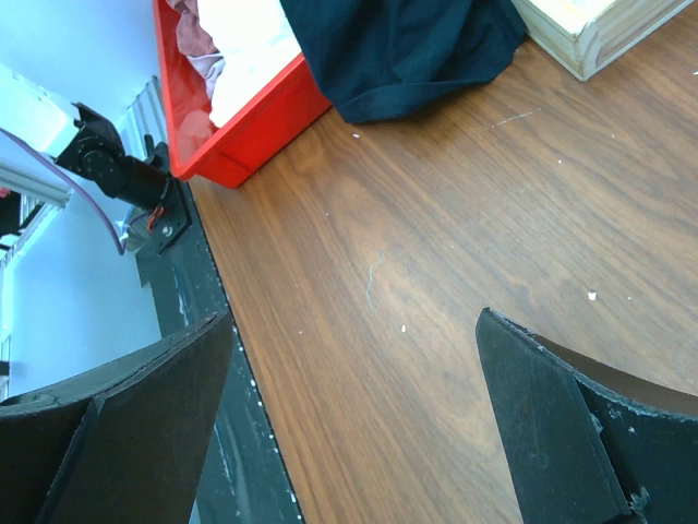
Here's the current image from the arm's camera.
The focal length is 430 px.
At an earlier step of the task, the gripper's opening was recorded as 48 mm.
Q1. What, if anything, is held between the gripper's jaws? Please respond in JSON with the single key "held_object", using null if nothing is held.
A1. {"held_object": null}

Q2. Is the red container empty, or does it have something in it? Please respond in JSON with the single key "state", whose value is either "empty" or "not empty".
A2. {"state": "not empty"}

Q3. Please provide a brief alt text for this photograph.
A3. Robot gripper above a wood-grain tabletop

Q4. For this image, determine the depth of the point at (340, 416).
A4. ~362 millimetres

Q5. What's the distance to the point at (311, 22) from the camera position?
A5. ~354 millimetres

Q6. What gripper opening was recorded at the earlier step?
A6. 48 mm

